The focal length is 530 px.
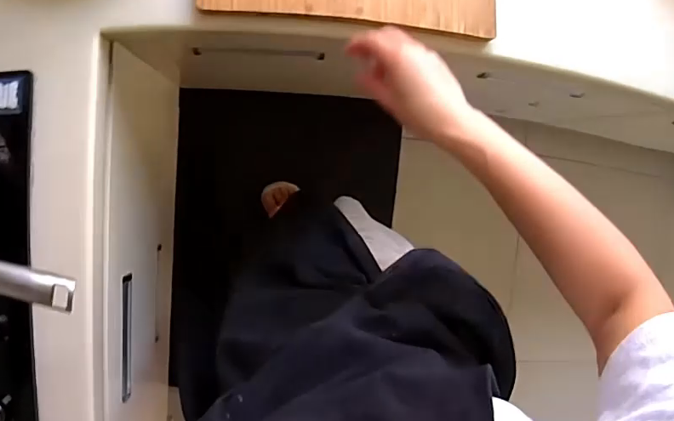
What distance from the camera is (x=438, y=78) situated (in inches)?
17.18

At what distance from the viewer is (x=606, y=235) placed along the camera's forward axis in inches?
14.14

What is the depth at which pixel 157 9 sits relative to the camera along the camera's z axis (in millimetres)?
534

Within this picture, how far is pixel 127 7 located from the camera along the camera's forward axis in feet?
1.736

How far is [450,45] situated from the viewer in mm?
592

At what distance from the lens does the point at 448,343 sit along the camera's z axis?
44.5 centimetres

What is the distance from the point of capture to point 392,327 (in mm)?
444

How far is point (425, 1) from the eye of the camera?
558 mm

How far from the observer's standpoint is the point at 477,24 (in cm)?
56.9
